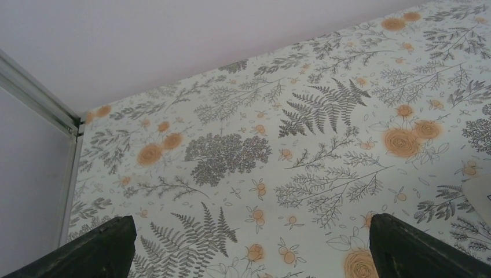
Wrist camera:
**Question:** Does the TCP fall short of the floral cloth at x=253, y=157 after 59 centimetres along its heading? Yes or no?
**Answer:** no

